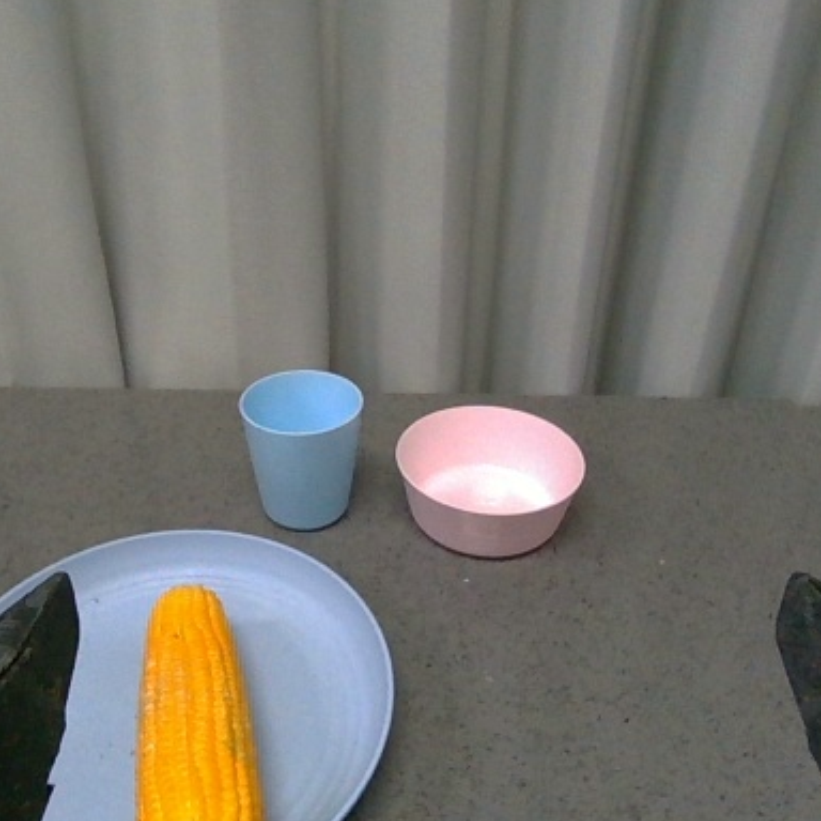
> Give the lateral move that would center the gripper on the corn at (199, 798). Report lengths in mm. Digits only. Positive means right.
-64
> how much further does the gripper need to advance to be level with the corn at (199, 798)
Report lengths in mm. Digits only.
135
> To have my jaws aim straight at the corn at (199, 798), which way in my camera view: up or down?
down
